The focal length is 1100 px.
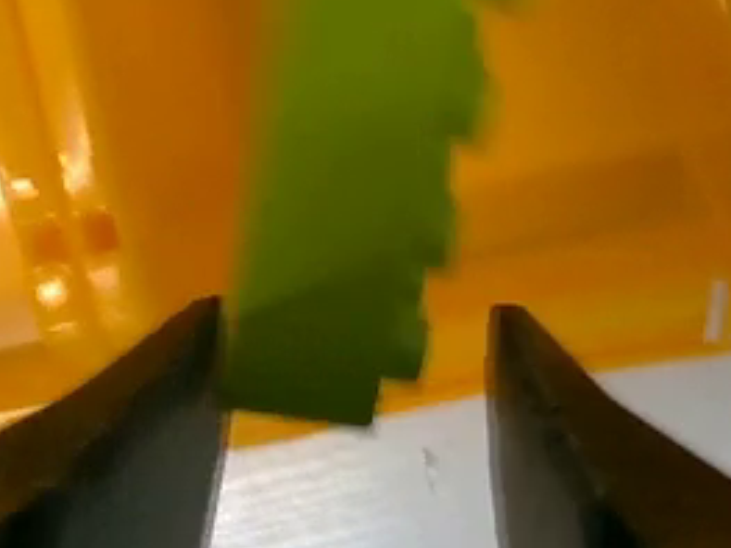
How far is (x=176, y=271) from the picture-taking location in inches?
7.52

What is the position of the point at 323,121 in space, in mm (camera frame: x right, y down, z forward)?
(-5, -19, 135)

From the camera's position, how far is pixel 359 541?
0.269 m

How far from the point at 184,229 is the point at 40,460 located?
0.355 ft

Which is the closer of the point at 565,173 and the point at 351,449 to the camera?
the point at 565,173

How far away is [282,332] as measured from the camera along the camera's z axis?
14.1cm

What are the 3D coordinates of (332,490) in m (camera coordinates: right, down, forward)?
(-0.008, 0.052, 0.267)

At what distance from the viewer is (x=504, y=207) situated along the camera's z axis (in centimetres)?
24.5

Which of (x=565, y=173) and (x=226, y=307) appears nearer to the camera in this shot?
(x=226, y=307)

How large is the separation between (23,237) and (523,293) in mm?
95

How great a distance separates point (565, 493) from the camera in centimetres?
9.2

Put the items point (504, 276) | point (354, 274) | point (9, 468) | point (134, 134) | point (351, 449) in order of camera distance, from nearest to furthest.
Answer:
point (9, 468) → point (354, 274) → point (134, 134) → point (504, 276) → point (351, 449)

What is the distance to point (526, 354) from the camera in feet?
0.408

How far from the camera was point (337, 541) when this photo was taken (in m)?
0.270

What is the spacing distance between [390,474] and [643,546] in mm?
196

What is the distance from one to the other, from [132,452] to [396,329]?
43 millimetres

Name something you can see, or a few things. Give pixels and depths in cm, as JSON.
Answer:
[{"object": "blurred lime brick", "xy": [368, 129], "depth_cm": 13.5}]

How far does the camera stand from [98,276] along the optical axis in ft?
0.584
